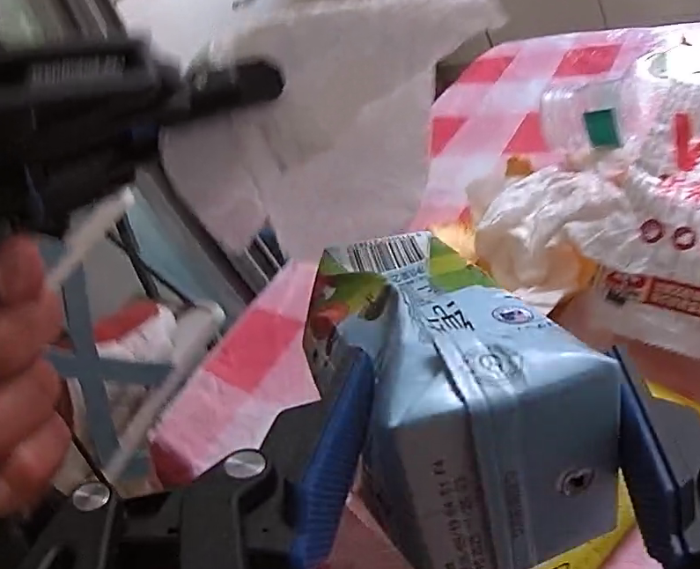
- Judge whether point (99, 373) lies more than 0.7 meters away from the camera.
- no
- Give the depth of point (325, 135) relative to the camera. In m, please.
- 0.196 meters
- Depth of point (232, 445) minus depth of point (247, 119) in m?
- 0.079 meters
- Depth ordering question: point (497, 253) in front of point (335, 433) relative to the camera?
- no
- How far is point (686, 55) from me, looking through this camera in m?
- 0.242 meters
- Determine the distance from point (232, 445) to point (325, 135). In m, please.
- 0.171 meters
